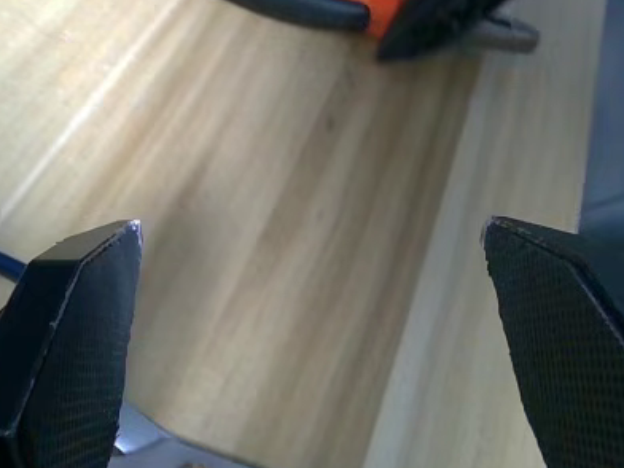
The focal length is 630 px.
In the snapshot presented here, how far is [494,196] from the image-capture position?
10.13 inches

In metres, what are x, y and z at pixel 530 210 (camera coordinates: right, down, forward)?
(0.087, -0.010, 0.258)

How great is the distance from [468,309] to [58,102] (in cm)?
17.3

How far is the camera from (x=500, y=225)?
107mm

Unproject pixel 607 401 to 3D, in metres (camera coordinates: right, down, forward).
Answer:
(0.032, 0.018, 0.073)

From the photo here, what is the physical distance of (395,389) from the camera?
8.30 inches

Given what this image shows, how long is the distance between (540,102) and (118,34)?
19.1cm

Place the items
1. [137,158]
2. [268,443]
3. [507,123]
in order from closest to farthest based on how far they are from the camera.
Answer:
[268,443]
[137,158]
[507,123]

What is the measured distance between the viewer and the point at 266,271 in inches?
8.68

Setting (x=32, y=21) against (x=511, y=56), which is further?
(x=511, y=56)

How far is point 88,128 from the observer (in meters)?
0.233

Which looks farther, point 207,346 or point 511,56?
point 511,56

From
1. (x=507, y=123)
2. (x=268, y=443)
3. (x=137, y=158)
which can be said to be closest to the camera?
(x=268, y=443)

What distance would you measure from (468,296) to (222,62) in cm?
13.8

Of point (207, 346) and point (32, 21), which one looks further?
point (32, 21)

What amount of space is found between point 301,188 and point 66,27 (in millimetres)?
124

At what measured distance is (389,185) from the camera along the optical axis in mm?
249

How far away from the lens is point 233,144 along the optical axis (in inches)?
9.58

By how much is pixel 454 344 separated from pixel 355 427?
4.7 centimetres

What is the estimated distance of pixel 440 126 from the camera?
0.269 meters

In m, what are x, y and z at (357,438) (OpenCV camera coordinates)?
(0.014, 0.063, 0.201)

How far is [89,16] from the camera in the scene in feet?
0.852

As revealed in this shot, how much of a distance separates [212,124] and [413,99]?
8.9 cm
